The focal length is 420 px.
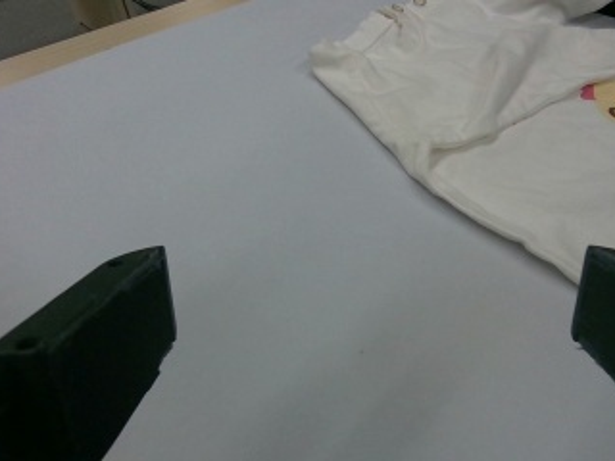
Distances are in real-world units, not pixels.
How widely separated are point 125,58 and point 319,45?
0.17 metres

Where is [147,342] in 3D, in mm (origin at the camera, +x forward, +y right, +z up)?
(81, -30, -21)

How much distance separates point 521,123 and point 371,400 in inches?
9.00

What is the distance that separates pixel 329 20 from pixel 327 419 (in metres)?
0.38

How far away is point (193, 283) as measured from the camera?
222mm

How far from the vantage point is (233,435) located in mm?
173

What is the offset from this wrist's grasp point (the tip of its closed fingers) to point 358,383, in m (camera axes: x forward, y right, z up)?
(0.071, 0.004, -0.060)

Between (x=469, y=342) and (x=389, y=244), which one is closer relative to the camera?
(x=469, y=342)

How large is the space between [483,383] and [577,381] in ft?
0.14

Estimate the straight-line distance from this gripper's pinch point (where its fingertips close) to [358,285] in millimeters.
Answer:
106

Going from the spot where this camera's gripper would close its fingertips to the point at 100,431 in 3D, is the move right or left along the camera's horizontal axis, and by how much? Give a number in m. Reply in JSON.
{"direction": "left", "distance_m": 0.051}

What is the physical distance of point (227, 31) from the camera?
40.9 centimetres

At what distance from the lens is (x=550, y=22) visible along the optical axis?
15.32 inches

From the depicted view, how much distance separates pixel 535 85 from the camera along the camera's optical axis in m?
0.32

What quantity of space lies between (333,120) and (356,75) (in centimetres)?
5.8

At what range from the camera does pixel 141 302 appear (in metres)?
0.08

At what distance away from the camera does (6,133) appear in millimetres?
315

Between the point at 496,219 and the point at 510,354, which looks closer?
the point at 510,354

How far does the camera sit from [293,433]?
0.17 meters

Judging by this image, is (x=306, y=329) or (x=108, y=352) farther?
(x=306, y=329)

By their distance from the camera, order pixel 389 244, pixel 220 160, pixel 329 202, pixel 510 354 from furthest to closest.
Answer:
1. pixel 220 160
2. pixel 329 202
3. pixel 389 244
4. pixel 510 354

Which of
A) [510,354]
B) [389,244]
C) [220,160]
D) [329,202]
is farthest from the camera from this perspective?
[220,160]

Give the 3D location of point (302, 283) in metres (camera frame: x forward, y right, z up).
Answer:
(0.219, -0.002, -0.028)

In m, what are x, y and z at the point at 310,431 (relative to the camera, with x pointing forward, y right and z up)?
(0.172, 0.001, -0.083)

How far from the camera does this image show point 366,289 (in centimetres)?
21.4

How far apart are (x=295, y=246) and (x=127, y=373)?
0.16 metres

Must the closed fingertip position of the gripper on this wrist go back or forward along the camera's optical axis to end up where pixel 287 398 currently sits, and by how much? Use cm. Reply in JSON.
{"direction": "forward", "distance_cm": 6.9}
